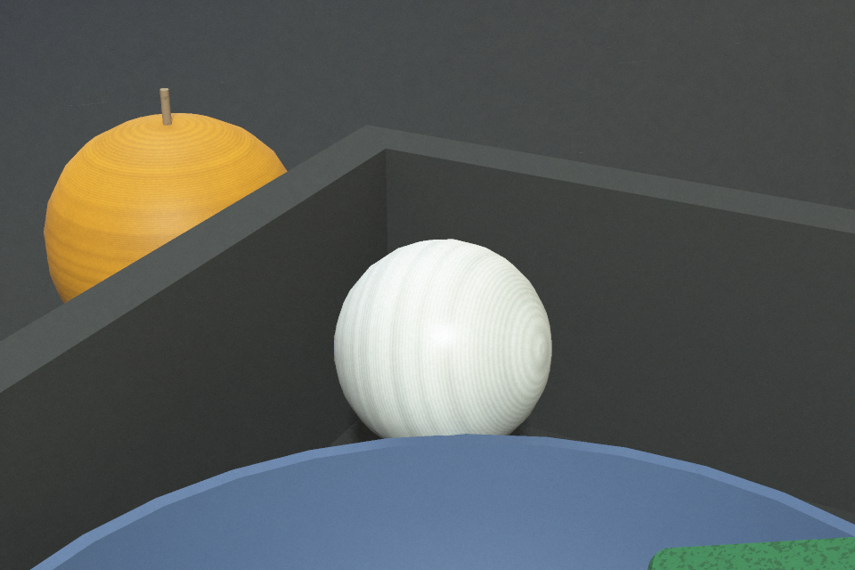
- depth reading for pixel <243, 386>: 310 millimetres
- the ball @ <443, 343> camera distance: 245 millimetres
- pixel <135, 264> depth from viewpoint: 286 millimetres
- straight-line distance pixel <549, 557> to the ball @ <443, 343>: 45 millimetres
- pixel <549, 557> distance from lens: 251 millimetres
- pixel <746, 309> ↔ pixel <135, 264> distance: 141 millimetres
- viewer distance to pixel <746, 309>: 319 millimetres
